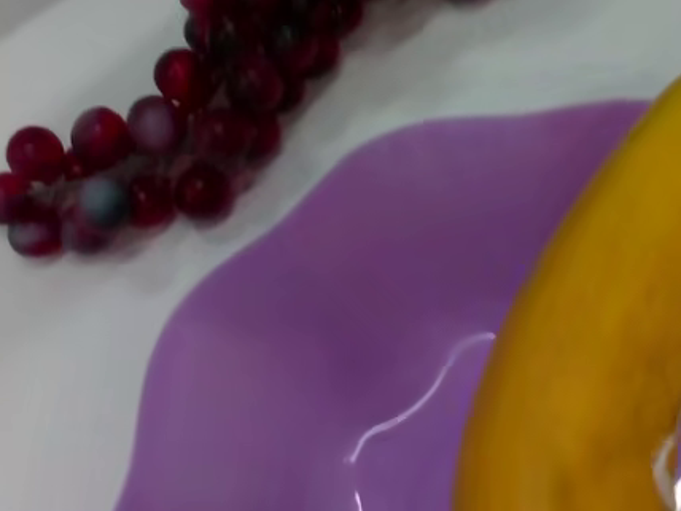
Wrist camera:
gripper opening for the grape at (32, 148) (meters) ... 0.020
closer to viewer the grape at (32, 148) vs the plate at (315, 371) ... plate
